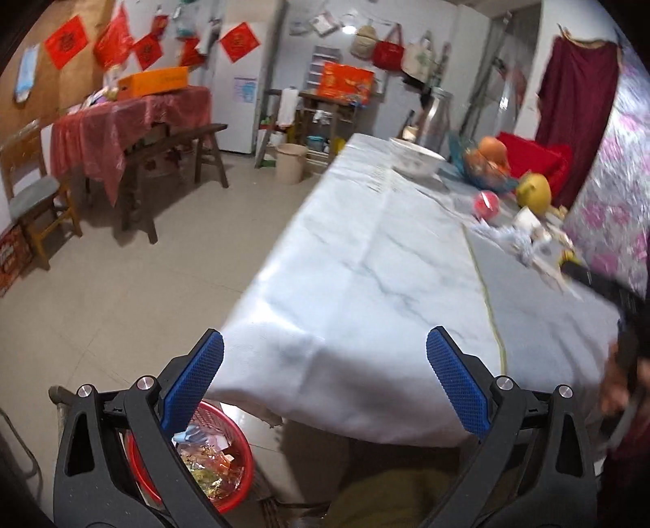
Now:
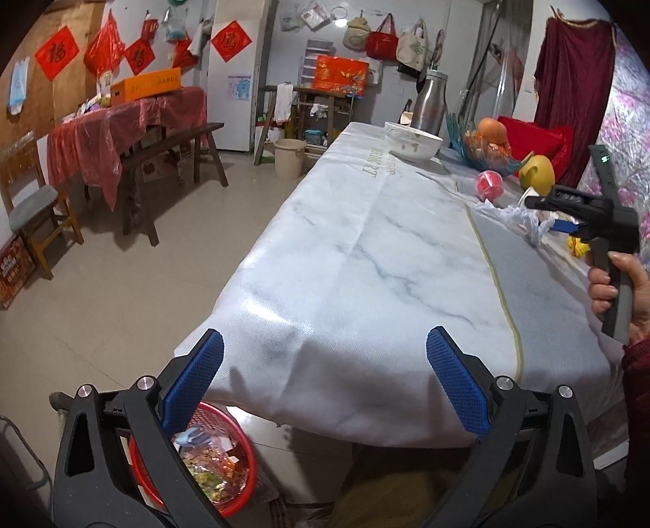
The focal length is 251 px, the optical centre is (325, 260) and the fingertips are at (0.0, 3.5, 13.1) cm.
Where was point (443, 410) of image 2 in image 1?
[439, 411]
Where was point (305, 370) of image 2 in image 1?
[316, 374]
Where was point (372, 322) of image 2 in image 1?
[376, 334]
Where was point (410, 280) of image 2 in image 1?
[409, 296]
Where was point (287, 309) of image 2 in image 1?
[302, 320]
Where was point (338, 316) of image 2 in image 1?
[346, 327]
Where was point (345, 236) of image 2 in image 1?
[351, 254]
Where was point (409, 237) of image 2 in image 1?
[410, 256]
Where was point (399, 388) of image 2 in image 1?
[398, 391]
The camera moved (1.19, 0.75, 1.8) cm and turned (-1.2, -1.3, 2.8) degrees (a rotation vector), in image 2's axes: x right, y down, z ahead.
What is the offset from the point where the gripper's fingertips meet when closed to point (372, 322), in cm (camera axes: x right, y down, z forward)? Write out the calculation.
Same point in image 1: (376, 334)
Lens distortion: too large to triangulate
Depth by eye ≈ 13.6 cm
Right of the camera ≈ 2.6 cm
Down from the camera ≈ 3.5 cm
Offset = (right, down, depth) - fingertips = (2.6, 3.5, 13.6) - (0.0, 3.5, 13.1) = (2.6, 0.0, 0.5) cm
Would the fingertips close on that exact spot? maybe
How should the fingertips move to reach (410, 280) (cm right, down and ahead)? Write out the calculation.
Same point in image 1: (409, 296)
Lens distortion: small
With the camera's turn undone = (409, 296) rotated by (1.2, 1.3, -2.8) degrees = (417, 287)
Parallax in x = 417 - 410 = 7 px, too small to triangulate
Depth by eye ≈ 17.1 cm
Right of the camera ≈ 6.1 cm
Down from the camera ≈ 1.4 cm
Offset = (right, down, depth) - fingertips = (6.1, 1.4, 17.1) - (0.0, 3.5, 13.1) = (6.1, -2.1, 4.0) cm
Would the fingertips close on that exact spot? no
